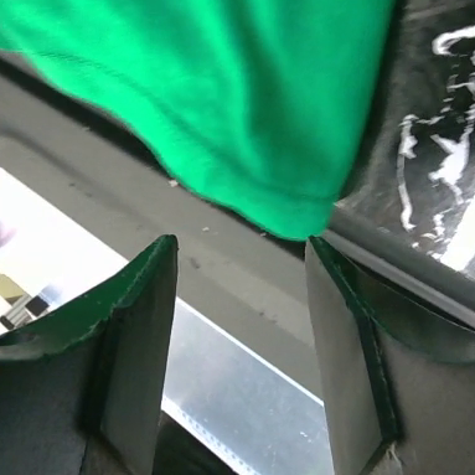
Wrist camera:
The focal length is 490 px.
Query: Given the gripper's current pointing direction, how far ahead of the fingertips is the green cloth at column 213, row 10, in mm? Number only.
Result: 32
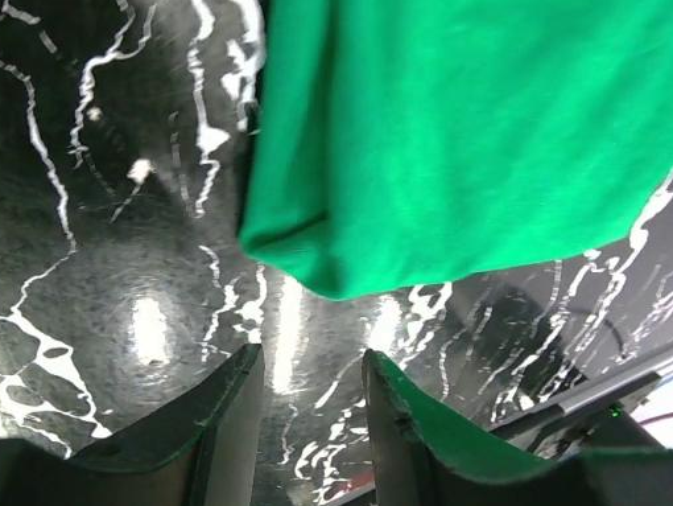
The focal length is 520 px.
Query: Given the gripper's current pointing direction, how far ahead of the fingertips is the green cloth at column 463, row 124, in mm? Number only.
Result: 62
